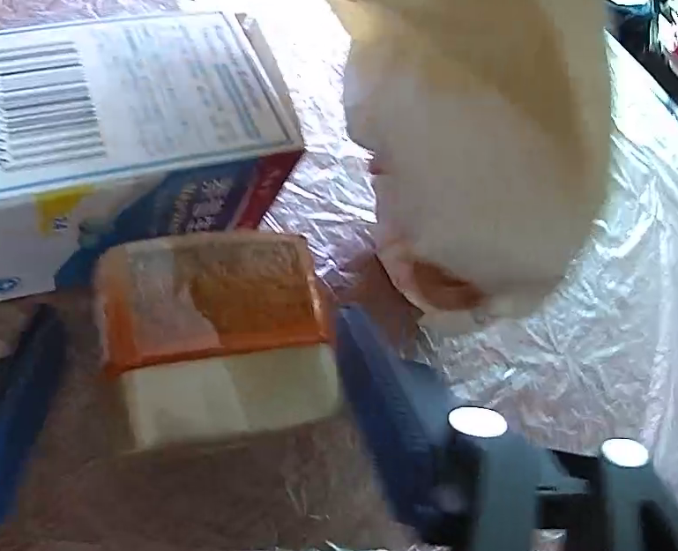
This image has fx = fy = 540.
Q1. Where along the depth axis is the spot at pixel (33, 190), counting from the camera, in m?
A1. about 0.082 metres

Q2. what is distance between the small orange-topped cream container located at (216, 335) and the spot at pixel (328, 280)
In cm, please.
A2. about 6.0 centimetres

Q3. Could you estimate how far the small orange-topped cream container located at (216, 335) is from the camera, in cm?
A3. about 9.7 centimetres

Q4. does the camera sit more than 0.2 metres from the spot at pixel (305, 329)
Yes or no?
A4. no

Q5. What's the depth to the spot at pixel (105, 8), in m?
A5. about 0.160 metres

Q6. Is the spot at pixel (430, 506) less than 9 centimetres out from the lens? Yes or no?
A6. yes

